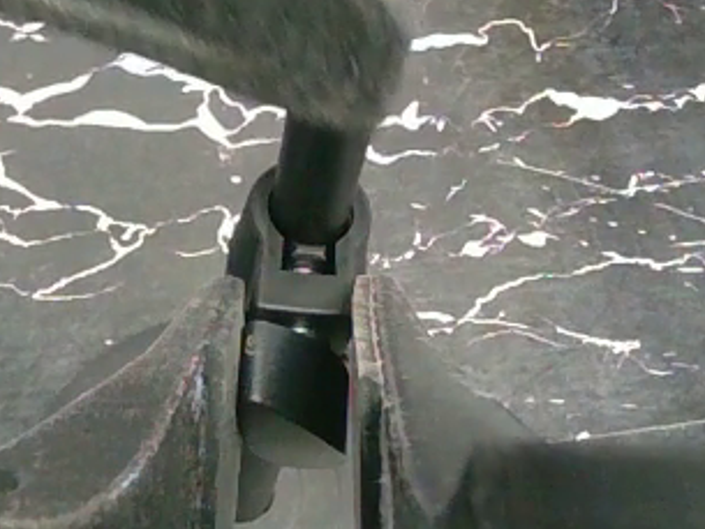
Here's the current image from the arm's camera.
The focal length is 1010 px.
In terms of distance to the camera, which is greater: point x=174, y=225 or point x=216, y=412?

Point x=174, y=225 sits farther back.

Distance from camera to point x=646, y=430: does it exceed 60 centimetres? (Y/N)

N

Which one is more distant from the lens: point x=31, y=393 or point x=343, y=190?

Point x=31, y=393 is the more distant one.

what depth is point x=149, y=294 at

Depth: 30.4 centimetres.

